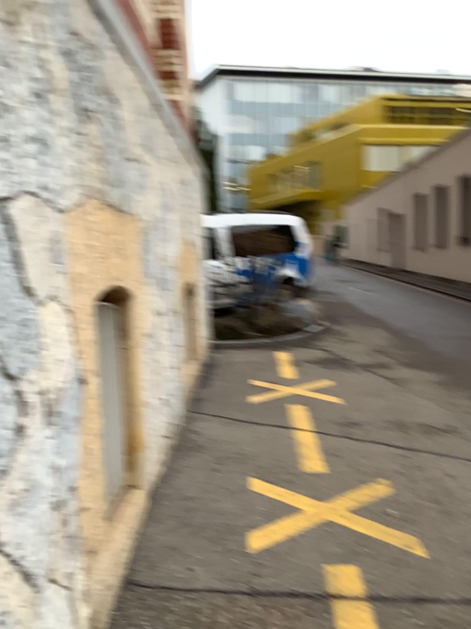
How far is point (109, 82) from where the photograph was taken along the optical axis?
9.54ft

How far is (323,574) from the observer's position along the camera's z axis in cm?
299

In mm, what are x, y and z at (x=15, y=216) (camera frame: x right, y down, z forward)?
(-544, -242, 1732)

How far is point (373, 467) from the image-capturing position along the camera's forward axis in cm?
434

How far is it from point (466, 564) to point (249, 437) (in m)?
2.07

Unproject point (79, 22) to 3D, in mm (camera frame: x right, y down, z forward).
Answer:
(-528, -984, 2397)

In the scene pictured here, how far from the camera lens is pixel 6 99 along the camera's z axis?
1672mm

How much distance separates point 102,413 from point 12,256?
1331 millimetres

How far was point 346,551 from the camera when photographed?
3.22 meters

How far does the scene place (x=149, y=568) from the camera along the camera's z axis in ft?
9.85

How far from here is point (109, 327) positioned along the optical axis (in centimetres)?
312

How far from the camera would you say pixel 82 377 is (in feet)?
7.80

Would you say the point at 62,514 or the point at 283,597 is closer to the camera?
the point at 62,514

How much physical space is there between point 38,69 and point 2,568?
4.29 feet

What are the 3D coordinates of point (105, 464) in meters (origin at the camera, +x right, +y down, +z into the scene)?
(-0.53, 0.61, 2.85)

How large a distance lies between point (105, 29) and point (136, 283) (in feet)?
3.63

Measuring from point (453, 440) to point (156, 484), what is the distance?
7.10 feet

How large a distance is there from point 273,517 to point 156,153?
2.15 m

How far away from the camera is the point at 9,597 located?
160 cm
